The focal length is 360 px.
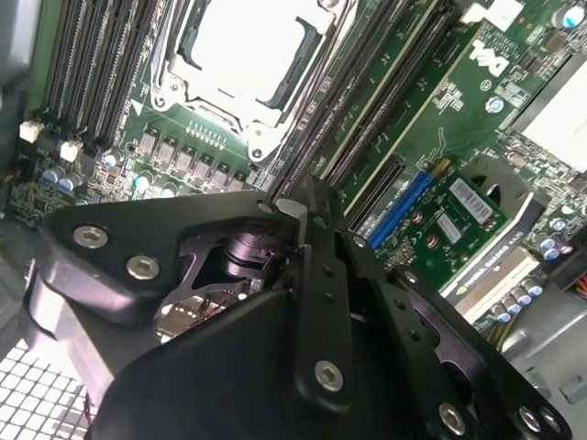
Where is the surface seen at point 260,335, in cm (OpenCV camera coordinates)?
(-0.6, 2.4, 7.5)

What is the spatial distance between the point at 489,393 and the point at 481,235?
0.231ft

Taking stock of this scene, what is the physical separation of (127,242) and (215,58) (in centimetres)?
12.1

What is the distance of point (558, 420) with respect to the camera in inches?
3.39

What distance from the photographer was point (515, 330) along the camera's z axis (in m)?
0.246

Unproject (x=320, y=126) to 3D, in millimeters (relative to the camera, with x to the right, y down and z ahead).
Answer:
(15, -47, 189)

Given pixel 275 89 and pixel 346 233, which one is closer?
pixel 346 233

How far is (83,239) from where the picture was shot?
0.235 feet

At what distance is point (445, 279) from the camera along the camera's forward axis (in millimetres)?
151

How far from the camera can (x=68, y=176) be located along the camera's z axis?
0.665ft

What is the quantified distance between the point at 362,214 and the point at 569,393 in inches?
6.02

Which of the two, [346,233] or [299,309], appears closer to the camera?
[299,309]

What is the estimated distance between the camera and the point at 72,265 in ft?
0.218

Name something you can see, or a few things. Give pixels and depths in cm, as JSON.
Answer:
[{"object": "silver CPU socket", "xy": [249, 55], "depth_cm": 16.8}]

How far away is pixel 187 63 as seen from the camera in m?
0.171

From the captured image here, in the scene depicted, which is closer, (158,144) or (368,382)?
(368,382)

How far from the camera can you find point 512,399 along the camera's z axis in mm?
86

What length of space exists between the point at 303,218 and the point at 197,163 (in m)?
0.091
